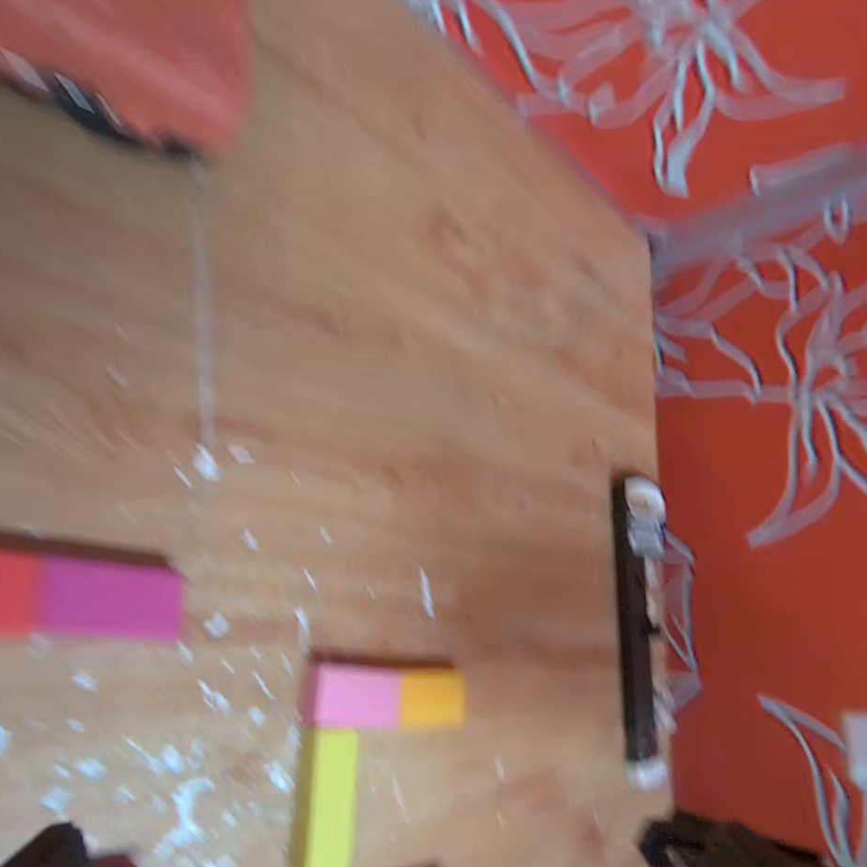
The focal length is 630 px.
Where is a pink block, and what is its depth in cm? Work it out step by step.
Position in the image: (99, 596)
Edges: (40, 594), (182, 604)
Size in pixels = sqrt((182 - 40)^2 + (604 - 594)^2) = 142 px
True size: about 5.7 cm
Depth = focal length * true size / size in pixels = 630 * 5.7 / 142 = 25.3 cm
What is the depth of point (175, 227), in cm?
32.0
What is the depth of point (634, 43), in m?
0.544
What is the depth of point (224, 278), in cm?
33.8
